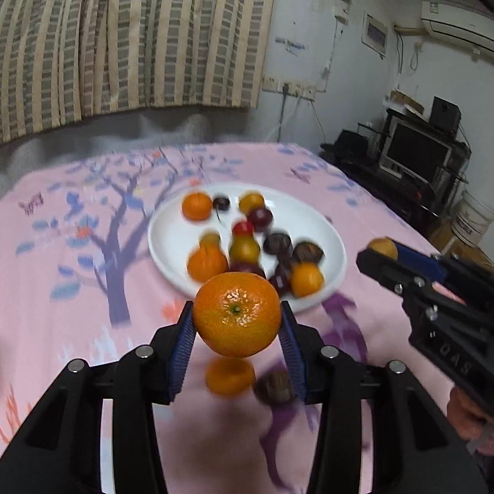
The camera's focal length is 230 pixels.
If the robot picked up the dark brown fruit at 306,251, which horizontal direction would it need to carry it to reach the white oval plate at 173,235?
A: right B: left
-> B
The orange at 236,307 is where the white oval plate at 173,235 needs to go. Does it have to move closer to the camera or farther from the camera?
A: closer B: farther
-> A
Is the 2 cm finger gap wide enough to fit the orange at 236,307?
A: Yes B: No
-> B
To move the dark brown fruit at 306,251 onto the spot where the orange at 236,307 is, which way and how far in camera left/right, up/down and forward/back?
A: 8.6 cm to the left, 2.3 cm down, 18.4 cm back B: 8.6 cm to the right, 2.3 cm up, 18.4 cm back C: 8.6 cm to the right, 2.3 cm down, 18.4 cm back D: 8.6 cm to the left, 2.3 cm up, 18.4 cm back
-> A
